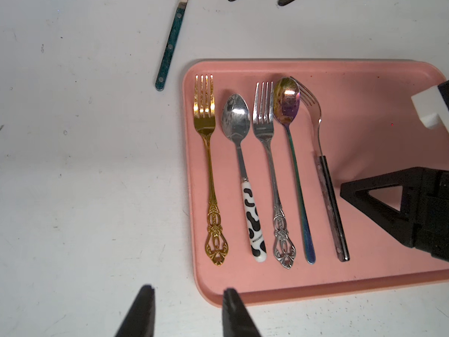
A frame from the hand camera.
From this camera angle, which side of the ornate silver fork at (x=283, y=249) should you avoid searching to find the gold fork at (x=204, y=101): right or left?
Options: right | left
right
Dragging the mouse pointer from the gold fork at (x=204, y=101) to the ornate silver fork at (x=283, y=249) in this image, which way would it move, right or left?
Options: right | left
right
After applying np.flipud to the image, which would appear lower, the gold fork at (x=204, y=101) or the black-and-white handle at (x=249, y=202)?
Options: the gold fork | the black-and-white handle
the gold fork
